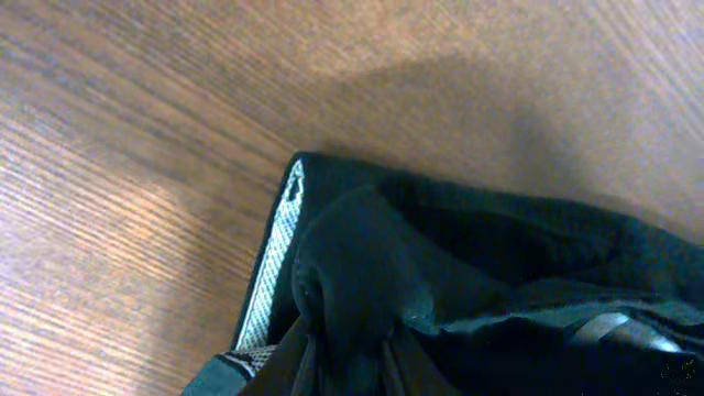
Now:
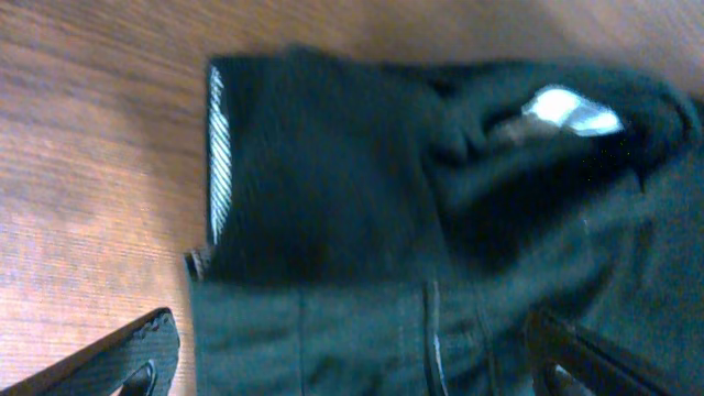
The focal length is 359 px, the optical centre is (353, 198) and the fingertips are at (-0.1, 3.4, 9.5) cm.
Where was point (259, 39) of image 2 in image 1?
[363, 137]
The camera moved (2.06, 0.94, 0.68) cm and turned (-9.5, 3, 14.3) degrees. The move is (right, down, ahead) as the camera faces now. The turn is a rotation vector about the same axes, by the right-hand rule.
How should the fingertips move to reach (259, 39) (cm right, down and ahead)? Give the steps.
Match in image 1: (363, 137)
Lens distortion: small
Without the rotation = (363, 137) rotated by (9.5, -3, -14.3) degrees = (321, 76)
Parallax in x = 321 − 259 = 62 px
Pixels from centre = 321 − 353 = -32 px
Depth = (focal length × move right − pixels from centre × move ahead) ÷ parallax = (359 × 2.06 − (-32) × 0.68) ÷ 62 = (739.54 − (-21.76)) ÷ 62 = 761.3 ÷ 62 = 12.3 cm
Right of the camera = (x − centre x) × depth ÷ focal length = (259 − 353) × 12.3 ÷ 359 = -3.2 cm
Down from the camera = (y − centre y) × depth ÷ focal length = (39 − 198) × 12.3 ÷ 359 = -5.4 cm
From the fingertips = (right, down, depth) − fingertips = (-3.2, -5.4, 12.3) − (-0.1, 3.4, 9.5) = (-3.1, -8.8, 2.8) cm
Between the fingers? no
